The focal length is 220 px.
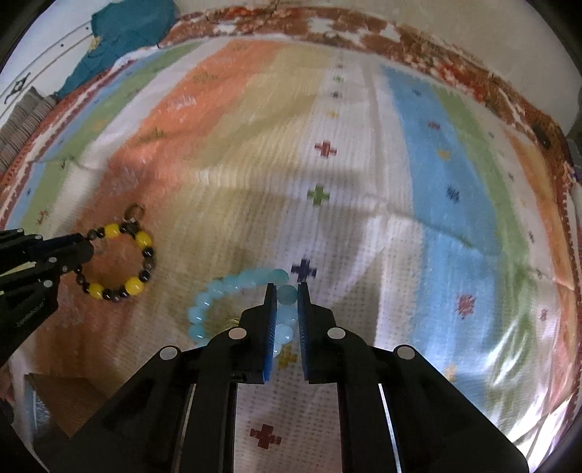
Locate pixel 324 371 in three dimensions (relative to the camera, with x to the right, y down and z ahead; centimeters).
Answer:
(1.1, 4.5, 6.5)

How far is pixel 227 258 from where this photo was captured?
0.15 m

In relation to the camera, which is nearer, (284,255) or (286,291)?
(286,291)

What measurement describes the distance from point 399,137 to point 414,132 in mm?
35

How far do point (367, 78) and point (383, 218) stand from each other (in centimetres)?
27.3

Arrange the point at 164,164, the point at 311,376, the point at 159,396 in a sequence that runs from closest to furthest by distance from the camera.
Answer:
the point at 159,396 → the point at 311,376 → the point at 164,164

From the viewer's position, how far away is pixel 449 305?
134 millimetres

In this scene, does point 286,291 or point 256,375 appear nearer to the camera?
point 256,375

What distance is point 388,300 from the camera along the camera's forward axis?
13.4cm

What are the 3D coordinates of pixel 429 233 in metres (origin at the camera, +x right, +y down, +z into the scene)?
(0.109, -0.004, 0.151)

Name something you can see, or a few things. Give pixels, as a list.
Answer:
- pale blue bead bracelet [232, 291]

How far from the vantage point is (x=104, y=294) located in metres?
0.12

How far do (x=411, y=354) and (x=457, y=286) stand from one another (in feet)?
0.40

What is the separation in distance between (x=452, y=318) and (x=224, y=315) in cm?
16.6

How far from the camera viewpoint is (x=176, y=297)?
13.4cm

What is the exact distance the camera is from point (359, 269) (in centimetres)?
14.3

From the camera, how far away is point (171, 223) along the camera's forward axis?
15.6 cm

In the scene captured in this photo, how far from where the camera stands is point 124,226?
0.15 m
